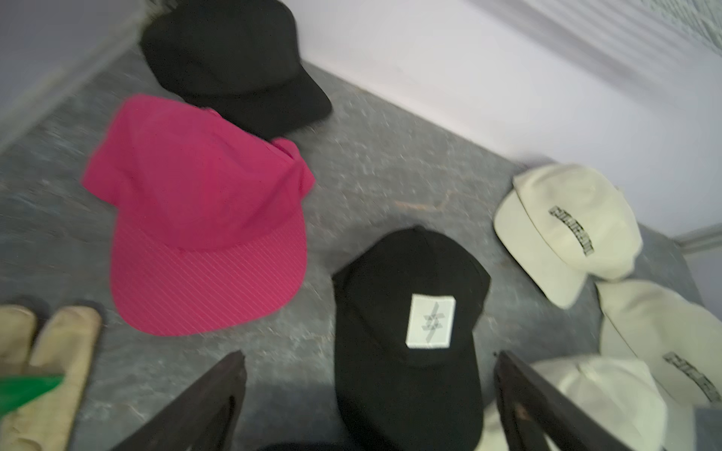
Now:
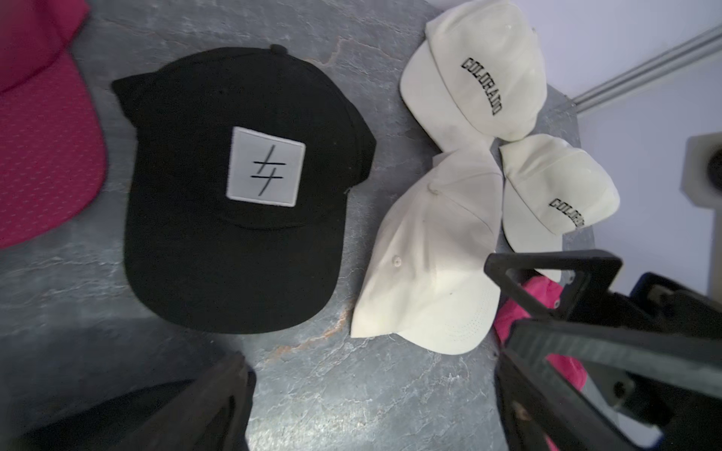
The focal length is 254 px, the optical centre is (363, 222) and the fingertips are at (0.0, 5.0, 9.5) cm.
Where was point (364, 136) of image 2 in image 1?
[485, 280]
